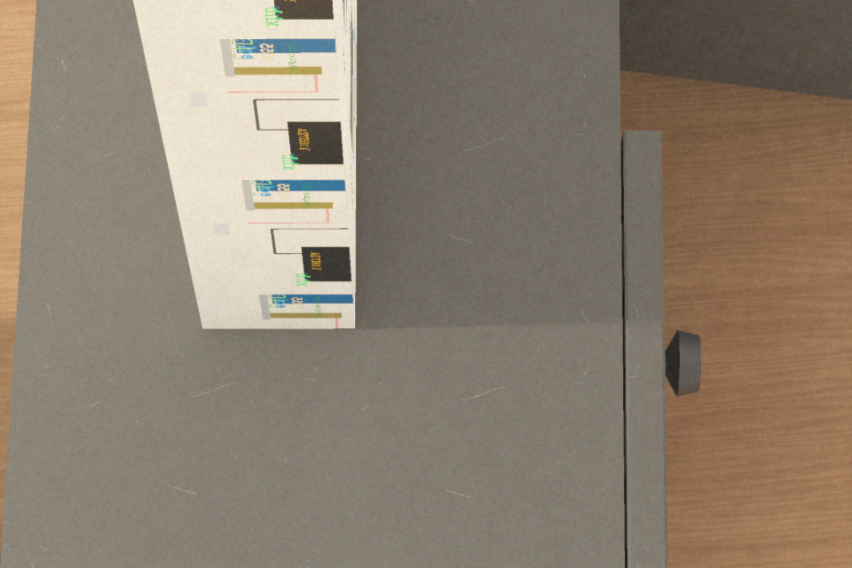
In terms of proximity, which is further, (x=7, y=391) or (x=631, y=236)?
(x=7, y=391)

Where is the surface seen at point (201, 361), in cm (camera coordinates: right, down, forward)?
(-8.0, 2.7, 106.5)

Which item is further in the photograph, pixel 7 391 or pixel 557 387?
pixel 7 391

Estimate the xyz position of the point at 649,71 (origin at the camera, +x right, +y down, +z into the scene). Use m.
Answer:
(0.110, -0.105, 1.488)

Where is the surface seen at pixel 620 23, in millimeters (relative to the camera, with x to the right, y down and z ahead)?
(93, -125, 1442)

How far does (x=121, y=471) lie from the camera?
105.1 cm

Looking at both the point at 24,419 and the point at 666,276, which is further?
the point at 666,276

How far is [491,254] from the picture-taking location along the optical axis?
1.079 meters

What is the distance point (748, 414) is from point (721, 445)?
21mm

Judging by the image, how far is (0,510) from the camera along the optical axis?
1416 mm

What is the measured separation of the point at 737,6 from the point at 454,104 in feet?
1.124

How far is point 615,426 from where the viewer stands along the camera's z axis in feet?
3.465

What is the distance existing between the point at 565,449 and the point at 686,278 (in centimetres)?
41.5

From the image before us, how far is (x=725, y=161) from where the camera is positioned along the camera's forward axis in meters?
1.477

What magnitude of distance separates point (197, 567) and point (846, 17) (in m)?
0.506

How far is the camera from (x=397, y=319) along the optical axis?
1.070m

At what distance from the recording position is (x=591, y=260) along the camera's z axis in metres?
1.078

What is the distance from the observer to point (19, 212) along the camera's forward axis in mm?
1468

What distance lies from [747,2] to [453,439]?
41.8 centimetres

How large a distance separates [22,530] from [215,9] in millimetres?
286

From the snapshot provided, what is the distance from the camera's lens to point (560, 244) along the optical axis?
1.080 meters
